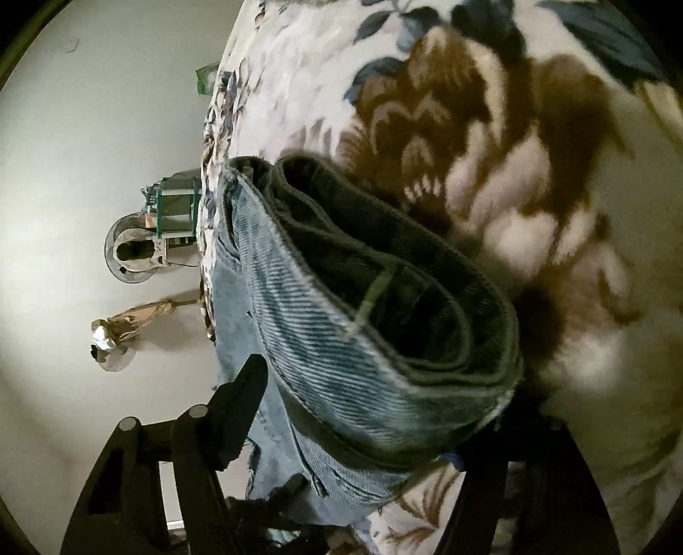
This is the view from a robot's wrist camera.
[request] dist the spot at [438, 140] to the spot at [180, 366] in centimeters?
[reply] 240.1 cm
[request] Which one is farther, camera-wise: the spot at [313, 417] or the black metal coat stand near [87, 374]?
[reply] black metal coat stand not visible
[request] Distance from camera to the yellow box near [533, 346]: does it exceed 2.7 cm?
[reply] no yellow box visible
